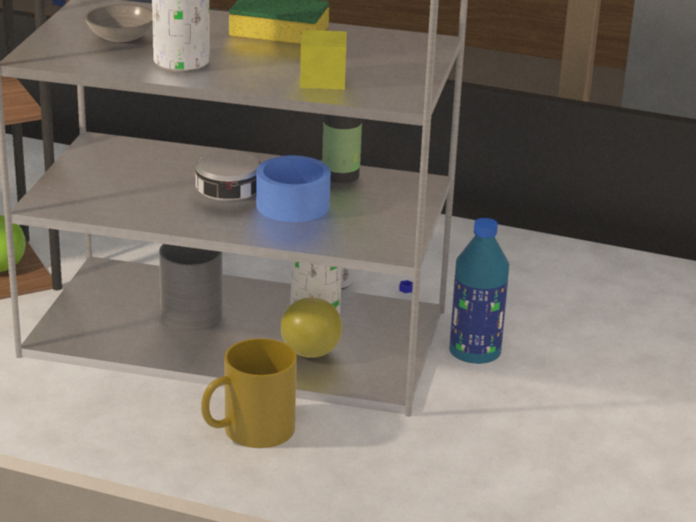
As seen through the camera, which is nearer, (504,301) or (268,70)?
(268,70)

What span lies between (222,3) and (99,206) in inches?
132.22

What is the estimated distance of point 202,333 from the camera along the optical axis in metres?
2.071

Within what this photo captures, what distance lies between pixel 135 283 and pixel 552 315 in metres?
0.581

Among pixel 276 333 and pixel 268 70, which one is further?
pixel 276 333

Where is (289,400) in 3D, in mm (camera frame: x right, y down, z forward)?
(-69, 166, 1860)

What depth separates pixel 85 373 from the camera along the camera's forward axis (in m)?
1.999

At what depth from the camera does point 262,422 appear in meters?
1.852

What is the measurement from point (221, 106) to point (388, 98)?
805 millimetres

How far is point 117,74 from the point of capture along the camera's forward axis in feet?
5.985

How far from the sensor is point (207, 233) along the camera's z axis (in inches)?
74.83

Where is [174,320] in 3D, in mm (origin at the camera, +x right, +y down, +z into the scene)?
(-230, 79, 2073)

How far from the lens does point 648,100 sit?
3708 mm

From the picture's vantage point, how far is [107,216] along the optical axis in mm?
1932

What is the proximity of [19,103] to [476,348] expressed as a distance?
0.690 metres

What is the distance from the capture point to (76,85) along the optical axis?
2624 mm
